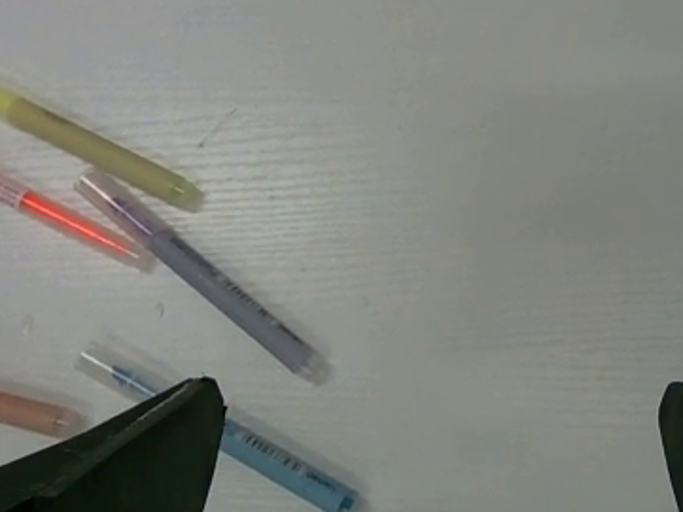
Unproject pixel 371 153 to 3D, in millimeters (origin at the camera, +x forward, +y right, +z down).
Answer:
(297, 13, -40)

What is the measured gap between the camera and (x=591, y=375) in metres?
0.27

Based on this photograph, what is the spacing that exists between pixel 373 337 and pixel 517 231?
0.07 m

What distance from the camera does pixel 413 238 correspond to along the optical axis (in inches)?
11.34

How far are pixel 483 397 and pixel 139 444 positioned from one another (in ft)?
0.59

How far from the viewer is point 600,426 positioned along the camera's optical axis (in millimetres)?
263

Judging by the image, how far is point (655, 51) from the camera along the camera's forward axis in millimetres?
288

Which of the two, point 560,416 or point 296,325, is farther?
point 296,325

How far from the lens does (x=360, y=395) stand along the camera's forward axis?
0.917 feet

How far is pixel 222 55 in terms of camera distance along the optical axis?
1.034 ft

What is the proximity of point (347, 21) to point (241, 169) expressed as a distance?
0.07 m

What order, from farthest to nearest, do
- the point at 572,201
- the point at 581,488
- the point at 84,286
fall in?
the point at 84,286 > the point at 572,201 > the point at 581,488

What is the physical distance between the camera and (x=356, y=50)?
1.007ft

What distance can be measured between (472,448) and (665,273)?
9.9 centimetres

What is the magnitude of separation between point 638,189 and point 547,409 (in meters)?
0.09

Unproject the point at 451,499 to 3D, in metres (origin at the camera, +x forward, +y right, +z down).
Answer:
(0.267, 0.040, 0.090)

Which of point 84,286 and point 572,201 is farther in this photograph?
point 84,286

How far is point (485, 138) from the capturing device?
291mm

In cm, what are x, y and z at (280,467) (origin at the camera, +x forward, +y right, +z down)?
(27.2, -2.2, 7.7)

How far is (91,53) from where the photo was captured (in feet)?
1.06

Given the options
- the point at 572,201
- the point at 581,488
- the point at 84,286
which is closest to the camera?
the point at 581,488

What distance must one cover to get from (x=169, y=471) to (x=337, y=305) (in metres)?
0.16
